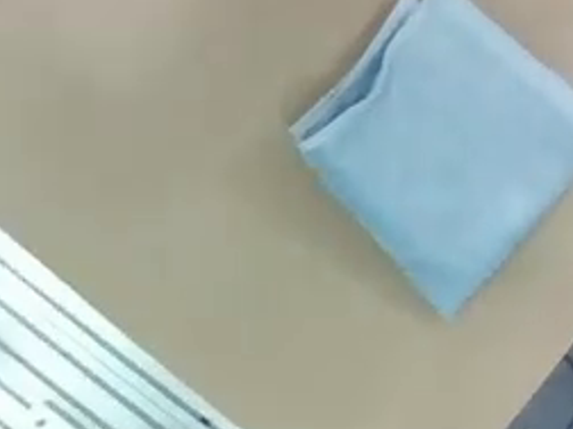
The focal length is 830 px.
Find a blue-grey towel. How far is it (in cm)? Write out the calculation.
Pixel: (451, 144)
Endpoints: (352, 70), (535, 224)
Size in the image = √((535 - 352)² + (224 - 70)²) = 239 px
Actual size ≈ 16.8 cm
Depth = focal length · actual size / size in the image = 830 · 16.8 / 239 = 58.3 cm
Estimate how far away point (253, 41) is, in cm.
58.0
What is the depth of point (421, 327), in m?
0.577
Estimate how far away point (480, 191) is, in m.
0.549
